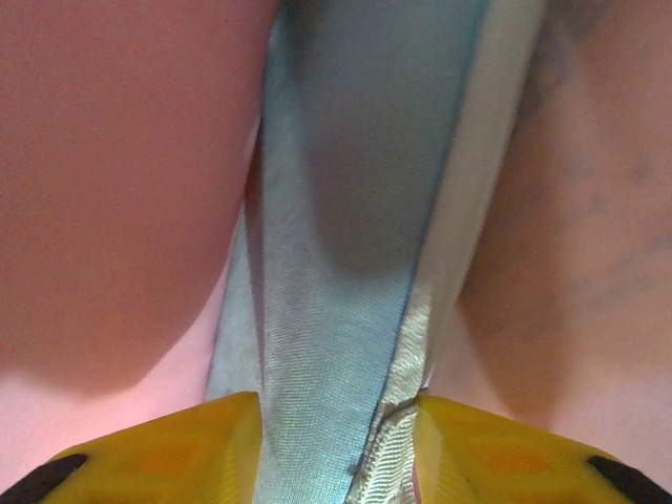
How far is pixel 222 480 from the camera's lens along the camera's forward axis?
6.6 centimetres

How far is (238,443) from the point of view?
76 mm

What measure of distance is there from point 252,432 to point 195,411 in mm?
13

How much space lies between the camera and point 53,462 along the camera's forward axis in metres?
0.062

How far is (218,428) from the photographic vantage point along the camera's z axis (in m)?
0.073

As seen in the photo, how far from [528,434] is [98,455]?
7.1 centimetres

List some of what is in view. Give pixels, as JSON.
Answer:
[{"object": "grey-blue fabric pouch", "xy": [336, 273]}, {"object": "pink walls", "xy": [114, 156]}]

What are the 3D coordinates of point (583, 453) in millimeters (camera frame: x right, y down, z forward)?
(39, 31, 65)

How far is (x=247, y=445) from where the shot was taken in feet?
0.267

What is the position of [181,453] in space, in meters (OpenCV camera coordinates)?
(-0.025, 0.032, 0.066)

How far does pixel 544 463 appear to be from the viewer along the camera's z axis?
0.063 meters

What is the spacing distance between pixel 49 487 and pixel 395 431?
5.8 centimetres

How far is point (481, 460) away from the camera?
64mm

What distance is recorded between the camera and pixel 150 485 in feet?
0.188
